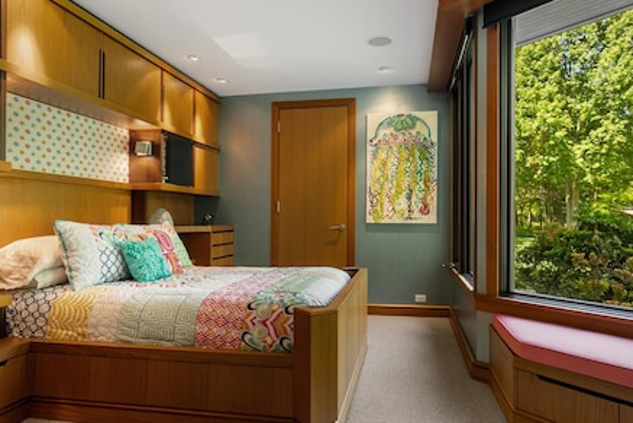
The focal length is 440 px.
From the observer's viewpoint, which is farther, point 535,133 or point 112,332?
point 535,133

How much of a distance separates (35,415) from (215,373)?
1044 millimetres

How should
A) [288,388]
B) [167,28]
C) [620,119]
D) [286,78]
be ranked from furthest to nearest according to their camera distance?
[286,78] → [167,28] → [620,119] → [288,388]

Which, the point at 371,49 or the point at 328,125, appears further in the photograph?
the point at 328,125

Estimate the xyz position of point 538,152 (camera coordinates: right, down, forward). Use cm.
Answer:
(143, -38, 283)

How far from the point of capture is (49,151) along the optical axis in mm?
3093

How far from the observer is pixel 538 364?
207 centimetres

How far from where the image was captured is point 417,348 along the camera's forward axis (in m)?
3.57

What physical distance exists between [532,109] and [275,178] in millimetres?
2973

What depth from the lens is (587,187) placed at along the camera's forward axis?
102 inches

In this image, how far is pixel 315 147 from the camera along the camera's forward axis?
5058 millimetres

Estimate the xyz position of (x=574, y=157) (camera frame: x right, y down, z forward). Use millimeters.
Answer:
(1563, -328, 2664)

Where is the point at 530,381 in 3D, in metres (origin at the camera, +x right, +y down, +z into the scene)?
(1.04, 0.83, 2.11)

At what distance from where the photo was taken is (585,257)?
258cm

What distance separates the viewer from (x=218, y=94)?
5.21 metres

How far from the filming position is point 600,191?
2.52 meters

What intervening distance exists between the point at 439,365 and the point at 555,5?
8.01 feet

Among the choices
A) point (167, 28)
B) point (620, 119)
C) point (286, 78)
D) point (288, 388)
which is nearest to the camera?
point (288, 388)

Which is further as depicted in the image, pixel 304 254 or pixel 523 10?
pixel 304 254

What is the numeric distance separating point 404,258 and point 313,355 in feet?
9.95

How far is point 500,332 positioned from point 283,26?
2.63 metres

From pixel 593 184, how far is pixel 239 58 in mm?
3013

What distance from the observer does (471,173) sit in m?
3.30
